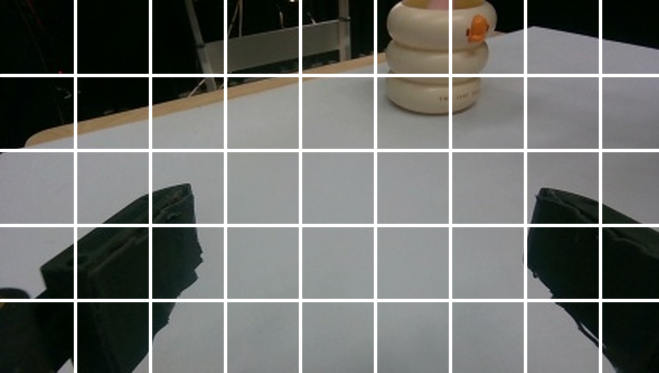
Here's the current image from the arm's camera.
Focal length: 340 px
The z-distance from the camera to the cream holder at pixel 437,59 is 313 millimetres.
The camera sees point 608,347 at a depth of 66 millimetres.
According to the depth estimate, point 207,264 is 207 millimetres from the camera.
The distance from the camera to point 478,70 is 326 millimetres.
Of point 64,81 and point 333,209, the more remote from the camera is point 64,81.
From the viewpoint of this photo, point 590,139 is 297 millimetres away.
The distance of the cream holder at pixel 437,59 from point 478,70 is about 46 millimetres.
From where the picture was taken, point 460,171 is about 269 millimetres away.
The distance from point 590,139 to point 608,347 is 301 millimetres.
